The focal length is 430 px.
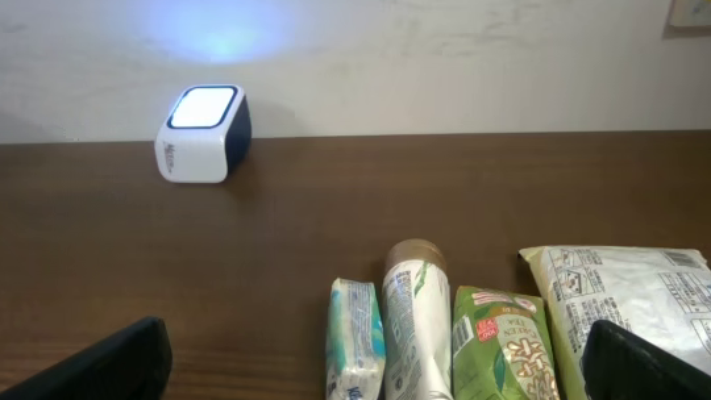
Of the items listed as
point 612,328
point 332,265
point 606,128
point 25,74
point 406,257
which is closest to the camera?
point 612,328

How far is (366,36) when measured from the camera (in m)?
0.56

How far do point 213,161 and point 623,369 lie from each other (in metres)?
0.50

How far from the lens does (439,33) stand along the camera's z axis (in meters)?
0.55

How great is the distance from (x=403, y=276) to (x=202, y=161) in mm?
329

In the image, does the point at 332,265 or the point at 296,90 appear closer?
the point at 332,265

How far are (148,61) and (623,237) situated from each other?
0.63m

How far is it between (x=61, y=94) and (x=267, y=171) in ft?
1.19

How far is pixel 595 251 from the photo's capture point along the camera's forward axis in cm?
31.5

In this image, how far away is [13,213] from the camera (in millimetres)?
510

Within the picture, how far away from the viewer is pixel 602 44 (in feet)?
1.75

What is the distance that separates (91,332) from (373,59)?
0.44 meters

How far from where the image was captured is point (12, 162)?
2.098ft

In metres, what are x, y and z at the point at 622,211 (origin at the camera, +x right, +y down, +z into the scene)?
(0.275, 0.012, 0.426)

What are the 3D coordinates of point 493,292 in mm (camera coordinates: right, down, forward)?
(92, 62, 282)

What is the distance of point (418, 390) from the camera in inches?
8.94

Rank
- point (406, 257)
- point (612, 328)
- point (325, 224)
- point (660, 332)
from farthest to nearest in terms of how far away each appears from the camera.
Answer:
1. point (325, 224)
2. point (406, 257)
3. point (660, 332)
4. point (612, 328)

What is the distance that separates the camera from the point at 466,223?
428 mm

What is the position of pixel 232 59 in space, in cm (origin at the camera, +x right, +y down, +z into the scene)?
(-17.1, -19.6, 59.6)

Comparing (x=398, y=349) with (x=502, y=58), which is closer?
(x=398, y=349)

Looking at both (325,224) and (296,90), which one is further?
(296,90)

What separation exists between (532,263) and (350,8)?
39.3cm

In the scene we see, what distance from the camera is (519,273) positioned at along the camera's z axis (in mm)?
360
